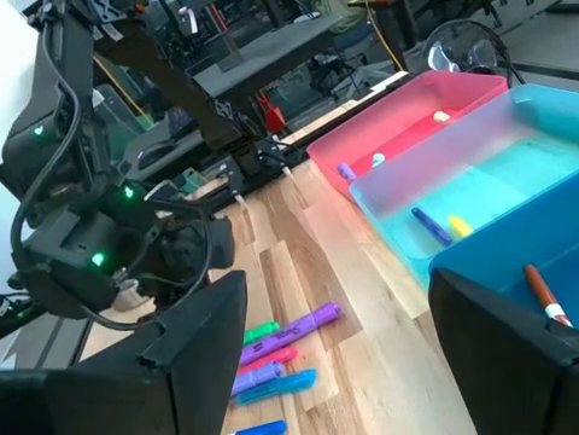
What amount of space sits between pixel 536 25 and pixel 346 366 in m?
3.62

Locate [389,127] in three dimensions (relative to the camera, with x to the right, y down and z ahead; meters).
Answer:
(0.170, -0.153, 0.656)

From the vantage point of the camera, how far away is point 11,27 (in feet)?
1.71

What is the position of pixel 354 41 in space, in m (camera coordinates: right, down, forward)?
(0.620, -1.680, 3.694)

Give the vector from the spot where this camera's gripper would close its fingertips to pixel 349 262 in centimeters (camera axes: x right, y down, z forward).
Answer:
(5.7, 3.6, 35.9)

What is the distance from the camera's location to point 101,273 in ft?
0.99

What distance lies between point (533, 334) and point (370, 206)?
429mm

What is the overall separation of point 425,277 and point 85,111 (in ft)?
1.07

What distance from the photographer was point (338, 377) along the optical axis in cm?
35.1

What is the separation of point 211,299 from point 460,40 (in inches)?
94.23

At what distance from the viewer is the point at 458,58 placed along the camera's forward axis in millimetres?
2066

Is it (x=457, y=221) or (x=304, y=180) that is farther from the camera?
(x=304, y=180)

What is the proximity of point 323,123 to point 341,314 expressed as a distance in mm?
536

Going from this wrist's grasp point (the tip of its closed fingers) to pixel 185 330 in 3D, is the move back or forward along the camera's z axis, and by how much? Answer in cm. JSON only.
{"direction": "back", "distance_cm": 3.7}

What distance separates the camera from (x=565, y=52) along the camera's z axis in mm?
2418

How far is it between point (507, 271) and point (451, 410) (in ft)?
0.41

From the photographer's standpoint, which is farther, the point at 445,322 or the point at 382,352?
the point at 382,352

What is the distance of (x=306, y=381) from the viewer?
1.180ft

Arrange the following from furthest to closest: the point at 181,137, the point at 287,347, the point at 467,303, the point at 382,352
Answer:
the point at 181,137 > the point at 287,347 > the point at 382,352 > the point at 467,303

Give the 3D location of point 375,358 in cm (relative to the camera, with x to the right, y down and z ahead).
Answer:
(7.8, 12.6, 34.7)

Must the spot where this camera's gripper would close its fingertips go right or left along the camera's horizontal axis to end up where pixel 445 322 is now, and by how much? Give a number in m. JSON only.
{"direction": "right", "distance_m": 0.023}

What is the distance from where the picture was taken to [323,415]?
33.0 cm

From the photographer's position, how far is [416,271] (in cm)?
34.3

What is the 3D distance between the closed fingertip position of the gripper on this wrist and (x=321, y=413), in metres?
0.27

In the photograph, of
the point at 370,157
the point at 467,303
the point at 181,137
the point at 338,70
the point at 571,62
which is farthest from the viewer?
the point at 338,70

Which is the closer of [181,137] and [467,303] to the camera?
[467,303]

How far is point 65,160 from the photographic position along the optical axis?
1.048ft
